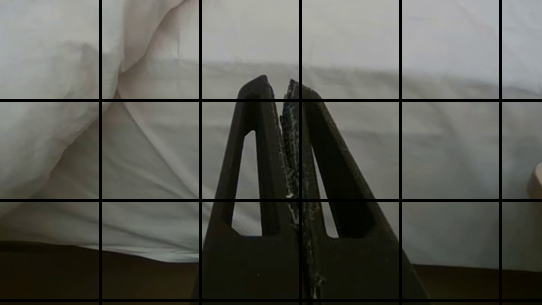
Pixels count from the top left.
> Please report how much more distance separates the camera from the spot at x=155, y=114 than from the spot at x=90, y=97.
0.058 metres.
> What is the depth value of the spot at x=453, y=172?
0.415 metres.
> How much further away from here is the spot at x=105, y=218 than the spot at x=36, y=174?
0.131 metres.
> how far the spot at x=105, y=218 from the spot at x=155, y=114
0.143 metres.
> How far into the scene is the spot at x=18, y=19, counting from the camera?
0.321 metres.
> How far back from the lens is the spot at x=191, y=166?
0.429 metres.
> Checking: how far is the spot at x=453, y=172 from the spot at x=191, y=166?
0.230 metres.
